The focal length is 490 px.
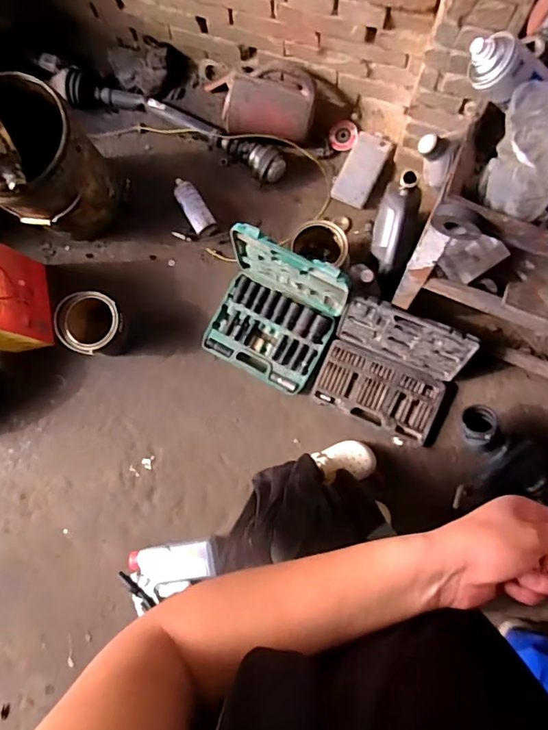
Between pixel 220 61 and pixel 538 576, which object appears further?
pixel 220 61

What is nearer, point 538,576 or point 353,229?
point 538,576

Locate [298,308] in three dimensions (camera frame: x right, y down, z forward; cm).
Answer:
(6.9, -15.9, 138.0)

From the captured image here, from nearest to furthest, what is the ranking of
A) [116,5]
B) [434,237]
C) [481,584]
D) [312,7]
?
[481,584] → [434,237] → [312,7] → [116,5]

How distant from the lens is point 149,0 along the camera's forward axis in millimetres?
1302

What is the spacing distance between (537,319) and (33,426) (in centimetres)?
135.3

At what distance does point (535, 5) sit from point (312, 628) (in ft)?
2.64

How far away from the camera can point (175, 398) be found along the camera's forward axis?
1435 mm

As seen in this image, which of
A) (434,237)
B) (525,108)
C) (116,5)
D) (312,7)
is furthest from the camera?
(116,5)

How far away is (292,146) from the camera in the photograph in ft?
4.67

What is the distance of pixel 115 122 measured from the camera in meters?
1.57

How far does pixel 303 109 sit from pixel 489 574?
4.394 ft

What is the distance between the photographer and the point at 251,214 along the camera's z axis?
4.877 feet

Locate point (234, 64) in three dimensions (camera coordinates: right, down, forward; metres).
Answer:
(-0.113, -0.863, 1.407)

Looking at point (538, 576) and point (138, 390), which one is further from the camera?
point (138, 390)

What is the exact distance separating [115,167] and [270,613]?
1521mm

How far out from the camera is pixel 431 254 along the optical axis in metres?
0.84

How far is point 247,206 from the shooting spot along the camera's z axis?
1491 mm

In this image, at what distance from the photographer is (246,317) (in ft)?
4.62

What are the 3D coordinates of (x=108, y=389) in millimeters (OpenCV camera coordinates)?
(-492, 74, 1458)

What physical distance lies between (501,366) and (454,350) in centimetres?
21.4

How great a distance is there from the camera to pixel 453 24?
3.035 ft

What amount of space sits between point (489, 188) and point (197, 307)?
0.94 metres
